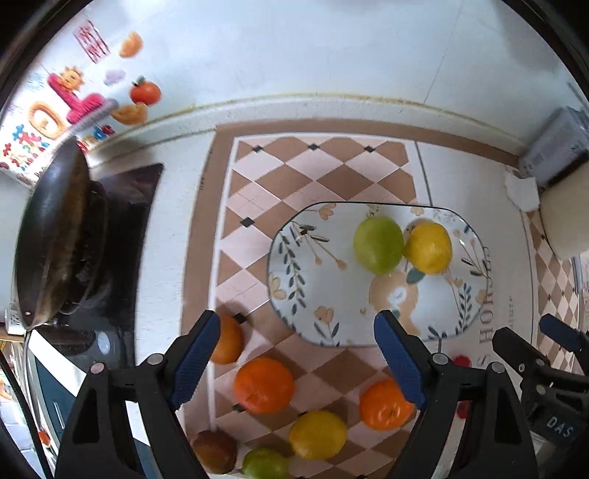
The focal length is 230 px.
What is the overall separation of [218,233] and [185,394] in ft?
0.779

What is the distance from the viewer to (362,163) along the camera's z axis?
0.294 m

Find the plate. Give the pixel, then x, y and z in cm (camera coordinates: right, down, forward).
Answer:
[295,302], at (-0.1, 5.7, 24.1)

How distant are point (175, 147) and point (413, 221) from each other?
0.402 m

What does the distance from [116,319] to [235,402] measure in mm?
226

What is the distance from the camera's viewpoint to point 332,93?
0.911 feet

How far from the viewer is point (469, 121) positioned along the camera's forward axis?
0.258 m

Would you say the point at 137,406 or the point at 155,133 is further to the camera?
the point at 155,133

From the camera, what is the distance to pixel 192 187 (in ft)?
1.007

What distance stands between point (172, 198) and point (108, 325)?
24.0 cm

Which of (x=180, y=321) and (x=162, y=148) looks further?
(x=162, y=148)

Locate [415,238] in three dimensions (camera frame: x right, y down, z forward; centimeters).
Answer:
(12.6, -1.3, 21.3)

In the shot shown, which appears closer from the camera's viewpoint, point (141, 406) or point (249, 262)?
point (141, 406)

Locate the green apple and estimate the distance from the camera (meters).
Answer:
(377, 243), 0.209 meters

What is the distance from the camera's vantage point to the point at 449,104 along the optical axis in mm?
246

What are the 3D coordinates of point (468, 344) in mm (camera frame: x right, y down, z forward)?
(235, 128, 220)

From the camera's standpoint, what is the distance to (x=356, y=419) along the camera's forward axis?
8.37 inches

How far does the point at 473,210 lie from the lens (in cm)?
26.4

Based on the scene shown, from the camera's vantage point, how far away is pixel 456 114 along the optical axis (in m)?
0.260
